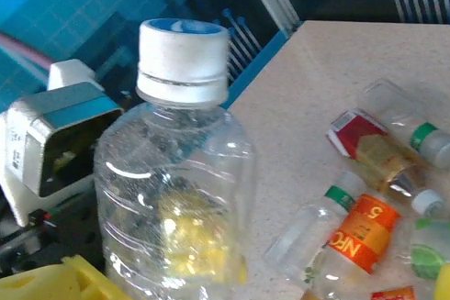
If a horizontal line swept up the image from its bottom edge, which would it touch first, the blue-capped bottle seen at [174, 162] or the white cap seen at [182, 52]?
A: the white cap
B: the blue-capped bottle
B
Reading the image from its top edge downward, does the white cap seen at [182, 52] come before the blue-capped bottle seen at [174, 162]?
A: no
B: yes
B
